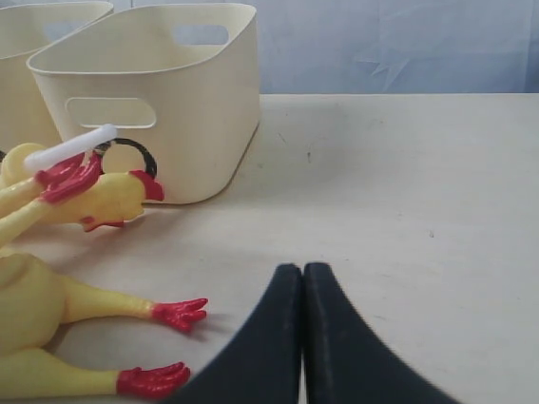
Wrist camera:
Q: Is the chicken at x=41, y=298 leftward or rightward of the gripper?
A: left
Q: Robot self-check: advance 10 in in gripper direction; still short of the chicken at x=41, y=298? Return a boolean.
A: false
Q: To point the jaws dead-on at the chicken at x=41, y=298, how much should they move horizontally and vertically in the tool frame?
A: 6.6 in left; 4.4 in down
